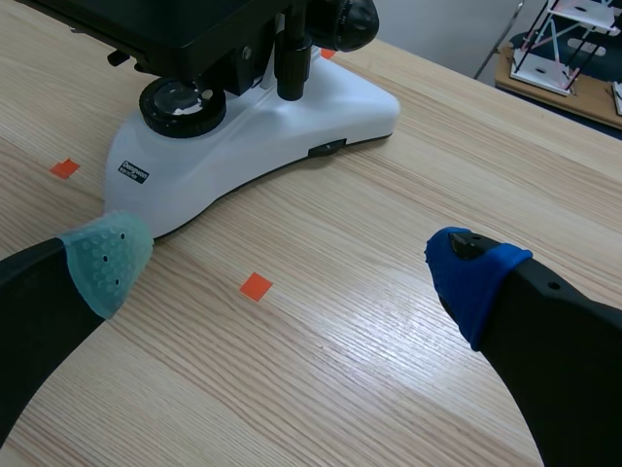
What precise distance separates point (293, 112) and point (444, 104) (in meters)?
0.223

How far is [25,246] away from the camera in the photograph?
0.306 m

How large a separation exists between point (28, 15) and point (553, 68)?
1.180 metres

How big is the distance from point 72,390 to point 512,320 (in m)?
0.284

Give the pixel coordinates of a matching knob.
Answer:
(345, 17)

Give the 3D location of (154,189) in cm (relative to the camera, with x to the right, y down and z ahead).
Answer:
(-12.2, -3.1, 28.3)

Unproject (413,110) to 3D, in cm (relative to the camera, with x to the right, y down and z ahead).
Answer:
(11.5, -14.4, 45.3)

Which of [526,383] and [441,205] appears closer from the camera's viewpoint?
[526,383]

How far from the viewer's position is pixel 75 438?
0.790 feet

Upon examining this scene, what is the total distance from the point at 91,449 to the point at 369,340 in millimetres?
201

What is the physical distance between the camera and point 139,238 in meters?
0.110

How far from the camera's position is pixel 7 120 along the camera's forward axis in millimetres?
374

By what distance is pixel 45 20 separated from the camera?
0.464 metres

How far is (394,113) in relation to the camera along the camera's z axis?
1.292ft

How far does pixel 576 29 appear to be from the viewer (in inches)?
40.91

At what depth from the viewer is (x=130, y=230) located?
0.106m

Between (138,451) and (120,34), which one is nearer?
(120,34)

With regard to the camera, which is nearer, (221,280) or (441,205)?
(221,280)
